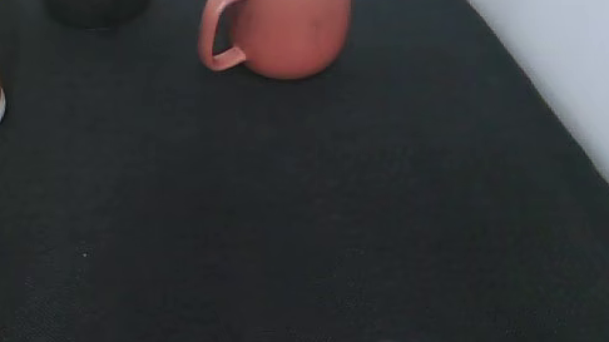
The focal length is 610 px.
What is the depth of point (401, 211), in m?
0.33
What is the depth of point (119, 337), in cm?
28.1
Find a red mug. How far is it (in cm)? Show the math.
Pixel: (285, 28)
Edge pixels: (199, 32), (347, 32)
Apparent size = 347 - 199 = 148 px
Real size ≈ 9.5 cm
Depth = focal length · real size / apparent size = 610 · 9.5 / 148 = 39.2 cm
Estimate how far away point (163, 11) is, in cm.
44.8
